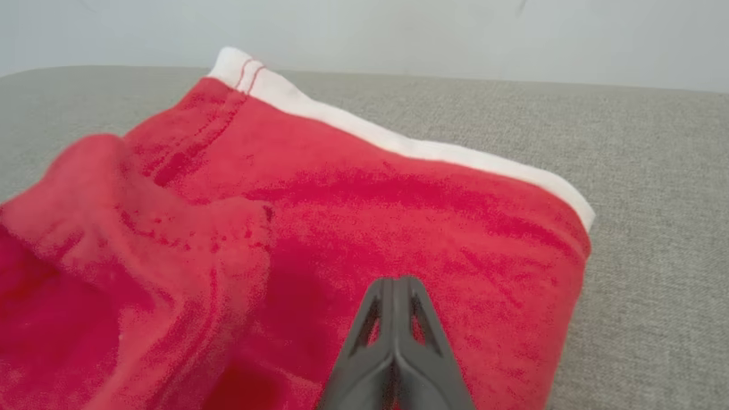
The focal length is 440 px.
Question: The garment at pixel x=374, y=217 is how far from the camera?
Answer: Its depth is about 13.9 cm.

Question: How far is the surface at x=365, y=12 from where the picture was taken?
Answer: 48.1 cm.

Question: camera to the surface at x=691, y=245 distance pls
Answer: It's 14.9 cm away.

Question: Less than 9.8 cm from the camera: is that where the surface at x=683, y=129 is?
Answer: No

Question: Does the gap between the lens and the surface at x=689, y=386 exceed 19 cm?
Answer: No

